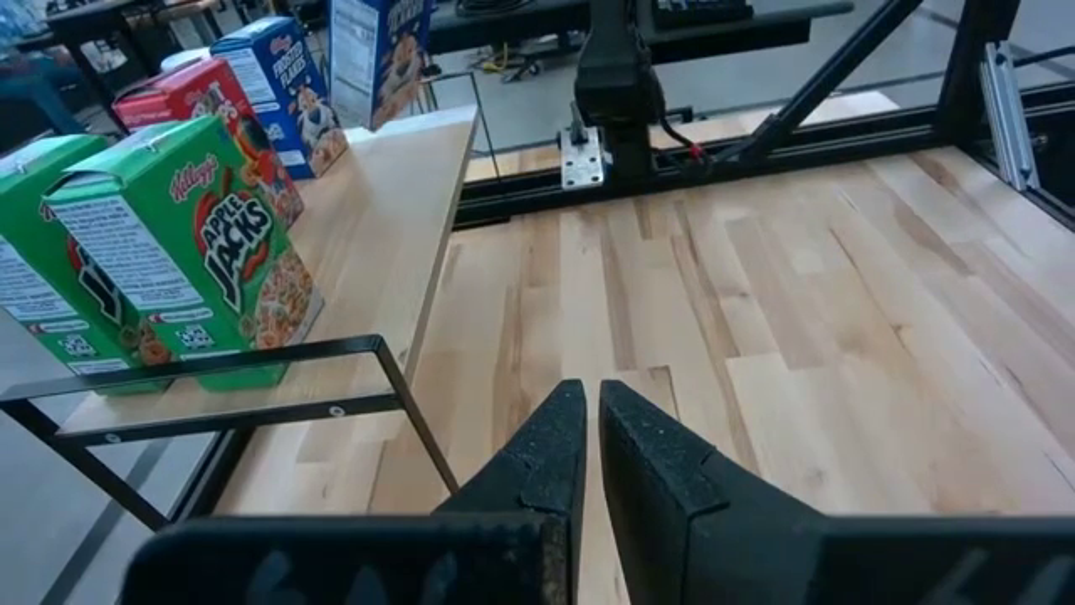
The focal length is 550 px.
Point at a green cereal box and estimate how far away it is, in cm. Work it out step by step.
Pixel: (155, 202)
Opposite edges: (122, 141), (245, 350)
Size in pixels = √((245 - 122)² + (350 - 141)²) = 243 px
True size ≈ 10.5 cm
Depth = focal length × true size / size in pixels = 550 × 10.5 / 243 = 23.8 cm
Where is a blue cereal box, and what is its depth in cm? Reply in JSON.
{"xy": [378, 27], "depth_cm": 38.9}
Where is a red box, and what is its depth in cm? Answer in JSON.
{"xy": [195, 91], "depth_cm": 34.7}
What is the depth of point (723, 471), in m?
0.068
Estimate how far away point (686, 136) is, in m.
0.724
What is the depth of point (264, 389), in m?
0.284
